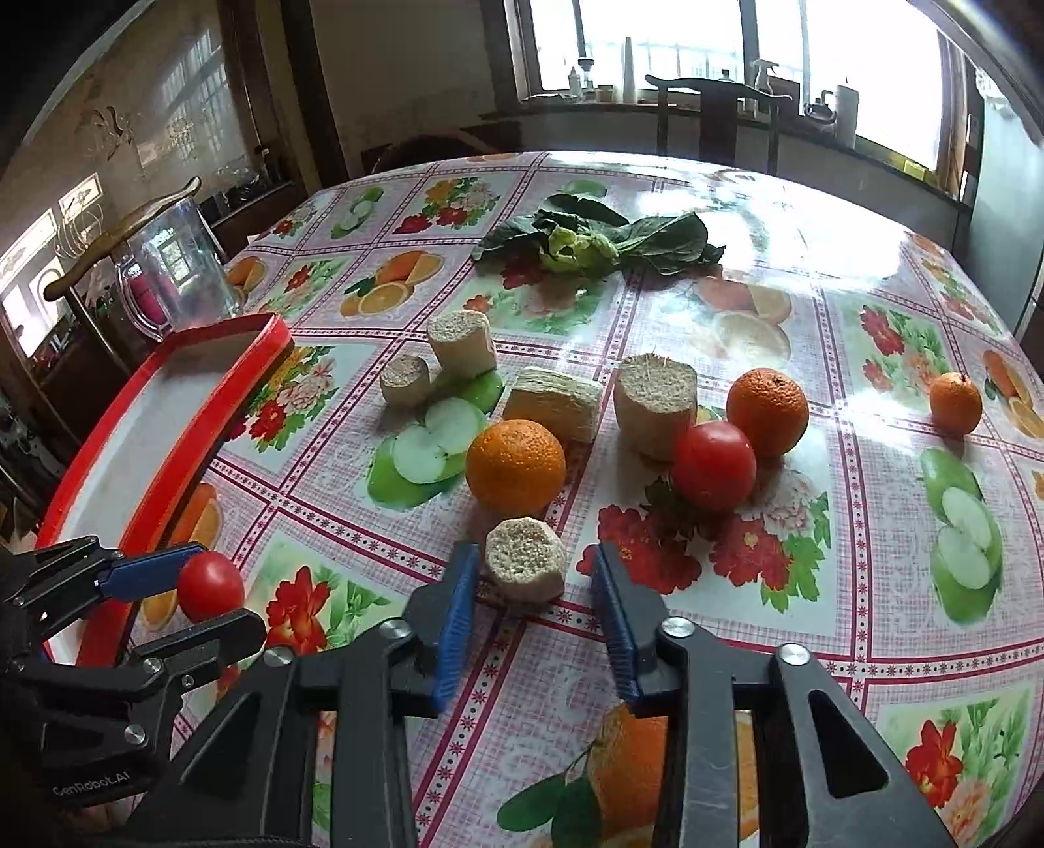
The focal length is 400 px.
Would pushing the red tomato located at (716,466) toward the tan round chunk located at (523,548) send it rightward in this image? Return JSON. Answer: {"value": "no"}
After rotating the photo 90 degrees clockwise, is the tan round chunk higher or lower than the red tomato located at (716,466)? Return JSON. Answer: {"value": "higher"}
